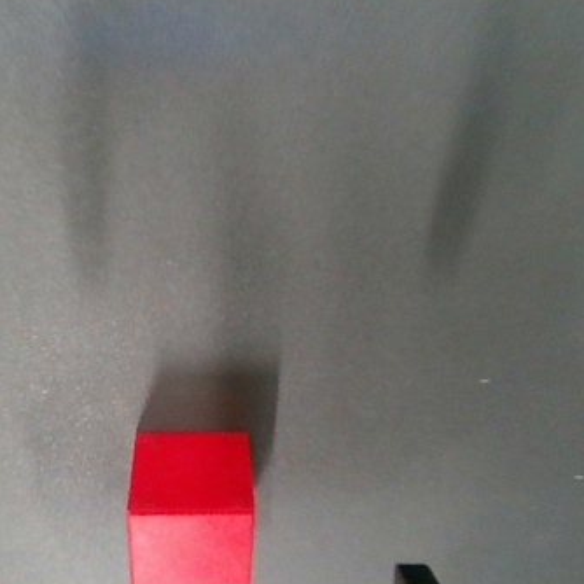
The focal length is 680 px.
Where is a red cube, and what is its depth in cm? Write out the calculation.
Pixel: (193, 478)
Edge pixels: (128, 514), (254, 514)
Apparent size = 254 − 128 = 126 px
True size ≈ 3.3 cm
Distance = focal length × true size / apparent size = 680 × 3.3 / 126 = 17.8 cm
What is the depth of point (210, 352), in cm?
19.8
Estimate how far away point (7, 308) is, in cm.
18.9
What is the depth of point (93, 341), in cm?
19.5
